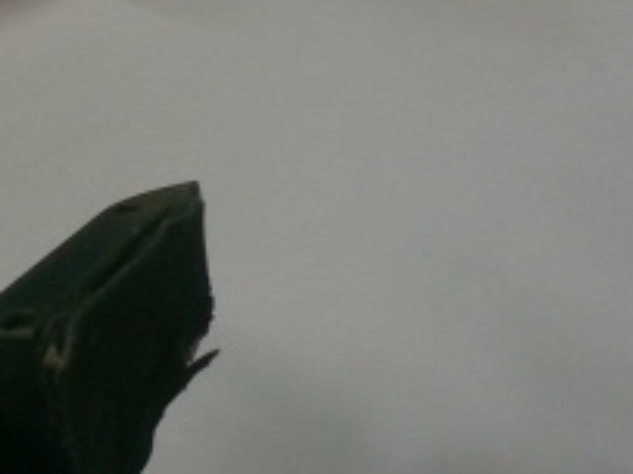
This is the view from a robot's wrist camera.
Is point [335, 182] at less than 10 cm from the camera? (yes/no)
no
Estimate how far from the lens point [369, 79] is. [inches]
10.3
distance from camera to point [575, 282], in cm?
18.5
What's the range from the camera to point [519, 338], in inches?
6.9
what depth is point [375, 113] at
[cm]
24.7
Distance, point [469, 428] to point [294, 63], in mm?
169
